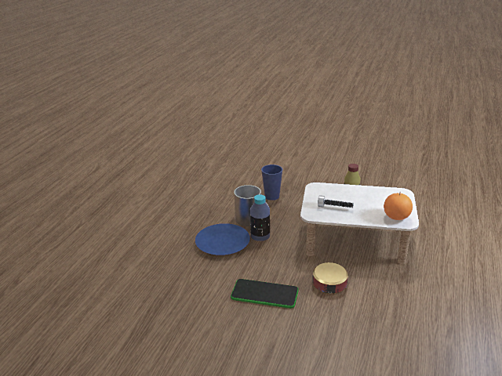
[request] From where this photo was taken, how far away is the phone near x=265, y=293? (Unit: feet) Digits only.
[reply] 4.2
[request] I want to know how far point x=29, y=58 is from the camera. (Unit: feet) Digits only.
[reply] 10.4
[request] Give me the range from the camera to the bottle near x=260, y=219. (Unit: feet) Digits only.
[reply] 4.8
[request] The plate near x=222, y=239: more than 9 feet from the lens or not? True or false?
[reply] false
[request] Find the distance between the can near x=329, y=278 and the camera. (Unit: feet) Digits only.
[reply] 4.2
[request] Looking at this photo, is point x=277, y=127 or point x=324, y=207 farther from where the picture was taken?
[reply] point x=277, y=127
